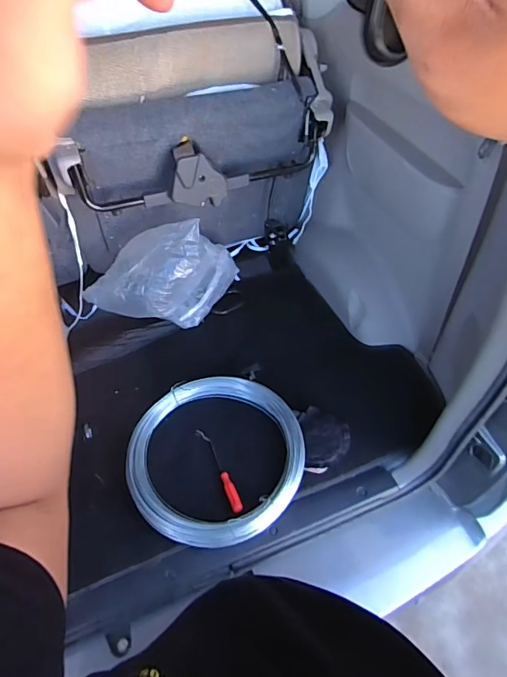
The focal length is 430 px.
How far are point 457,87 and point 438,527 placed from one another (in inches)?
45.38

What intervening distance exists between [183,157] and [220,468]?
29.24 inches

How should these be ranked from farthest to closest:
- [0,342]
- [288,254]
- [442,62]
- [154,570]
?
[288,254], [154,570], [0,342], [442,62]

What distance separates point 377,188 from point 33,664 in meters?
1.209

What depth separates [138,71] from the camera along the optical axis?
3.362 ft

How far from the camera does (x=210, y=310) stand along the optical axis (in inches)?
52.24

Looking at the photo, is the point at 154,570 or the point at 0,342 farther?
the point at 154,570

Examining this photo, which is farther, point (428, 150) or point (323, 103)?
point (323, 103)

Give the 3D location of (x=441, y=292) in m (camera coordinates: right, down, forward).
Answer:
(0.460, -0.113, 1.065)

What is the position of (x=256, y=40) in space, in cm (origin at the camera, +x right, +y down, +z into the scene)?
(0.9, -76.1, 110.9)

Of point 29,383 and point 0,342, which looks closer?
point 0,342

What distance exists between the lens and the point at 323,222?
1406 mm

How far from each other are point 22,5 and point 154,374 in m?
1.157

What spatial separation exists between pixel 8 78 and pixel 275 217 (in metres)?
1.387

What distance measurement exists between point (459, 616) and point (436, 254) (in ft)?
4.264

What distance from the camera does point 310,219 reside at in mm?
1447

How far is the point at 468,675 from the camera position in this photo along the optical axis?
54.13 inches

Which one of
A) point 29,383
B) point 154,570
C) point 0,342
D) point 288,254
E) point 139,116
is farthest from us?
point 288,254

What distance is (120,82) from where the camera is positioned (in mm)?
1023

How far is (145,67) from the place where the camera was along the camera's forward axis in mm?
1026

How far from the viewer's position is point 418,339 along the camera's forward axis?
120.5cm

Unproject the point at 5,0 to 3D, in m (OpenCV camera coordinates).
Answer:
(-0.063, -0.086, 0.111)

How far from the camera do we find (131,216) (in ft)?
4.209
